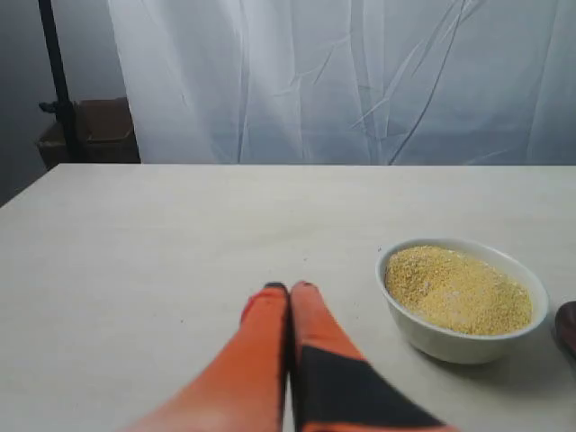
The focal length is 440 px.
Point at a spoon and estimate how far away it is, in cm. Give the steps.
Location: (567, 328)
Opposite edges: (565, 302), (565, 352)
Span in the image = 352 − 302 = 50 px
Actual span ≈ 4.3 cm
Distance = focal length × actual span ÷ span in the image = 440 × 4.3 ÷ 50 = 37.8 cm
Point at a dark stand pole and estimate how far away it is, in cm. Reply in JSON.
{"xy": [57, 81], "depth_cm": 76.0}
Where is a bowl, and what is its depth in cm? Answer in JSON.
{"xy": [461, 301], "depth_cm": 34.1}
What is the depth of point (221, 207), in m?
0.580
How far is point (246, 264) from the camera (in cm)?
46.7
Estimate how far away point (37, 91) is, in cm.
94.1
